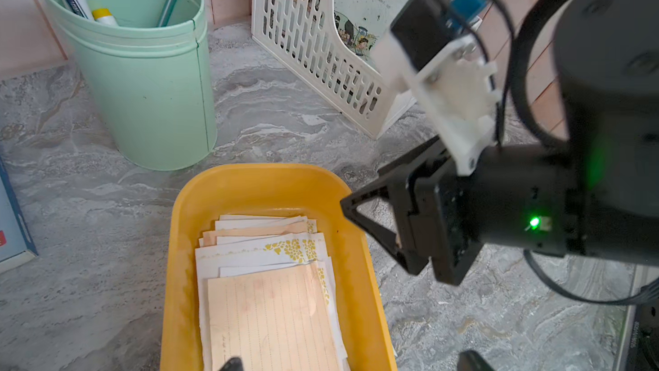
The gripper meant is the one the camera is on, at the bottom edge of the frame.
**how far is the hand from the mint green cup located at (143, 66) at the finger tips
Round it.**
about 25 centimetres

**Which way to the stationery paper located at (266, 309) from the tool tip, left or right?**
left

**What is the fingertip distance to the yellow tub located at (269, 190)? Round it.**
about 23 centimetres

**Robot, how far forward along the gripper's axis is the stationery paper located at (266, 309) from your fingertips? Round it.**
about 14 centimetres

